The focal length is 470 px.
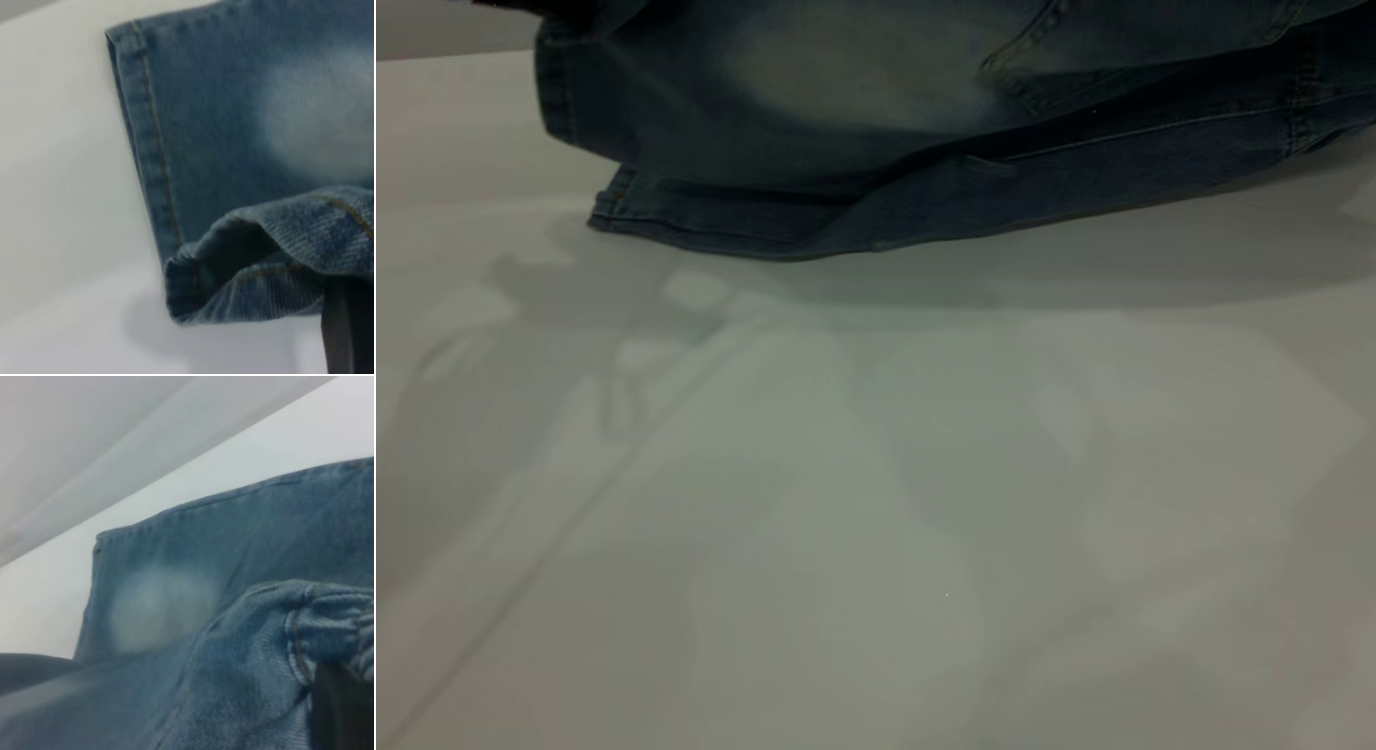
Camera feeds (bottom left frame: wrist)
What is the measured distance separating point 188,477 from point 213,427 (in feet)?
0.250

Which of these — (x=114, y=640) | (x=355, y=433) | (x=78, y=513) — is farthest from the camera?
(x=78, y=513)

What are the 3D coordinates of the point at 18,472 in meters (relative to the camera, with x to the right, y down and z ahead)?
(-0.240, -0.128, 0.675)

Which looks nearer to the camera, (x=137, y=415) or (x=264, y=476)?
(x=264, y=476)

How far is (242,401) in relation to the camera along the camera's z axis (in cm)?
51.4

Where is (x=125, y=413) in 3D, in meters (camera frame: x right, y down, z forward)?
(-0.072, -0.173, 0.552)

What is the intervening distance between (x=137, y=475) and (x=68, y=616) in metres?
0.213

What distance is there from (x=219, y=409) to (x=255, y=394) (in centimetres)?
4.5

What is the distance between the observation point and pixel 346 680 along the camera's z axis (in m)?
0.108

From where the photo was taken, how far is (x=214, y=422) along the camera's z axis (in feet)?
1.783

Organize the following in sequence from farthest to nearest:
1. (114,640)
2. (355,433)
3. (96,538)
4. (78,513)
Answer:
(78,513), (96,538), (114,640), (355,433)

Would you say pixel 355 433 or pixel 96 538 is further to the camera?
pixel 96 538

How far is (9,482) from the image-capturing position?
0.701 m

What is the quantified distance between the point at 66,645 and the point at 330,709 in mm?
553

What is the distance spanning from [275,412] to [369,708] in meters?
0.395

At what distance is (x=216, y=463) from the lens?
19.12 inches

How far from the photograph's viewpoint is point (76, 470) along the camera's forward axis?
66.3 cm

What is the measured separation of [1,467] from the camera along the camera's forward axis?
66.5 cm

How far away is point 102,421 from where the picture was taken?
0.567 m

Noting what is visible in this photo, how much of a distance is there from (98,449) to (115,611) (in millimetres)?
231

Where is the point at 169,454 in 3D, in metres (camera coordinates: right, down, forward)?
(-0.022, -0.138, 0.604)

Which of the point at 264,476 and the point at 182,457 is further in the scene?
the point at 182,457

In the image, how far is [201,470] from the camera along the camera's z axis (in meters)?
0.503
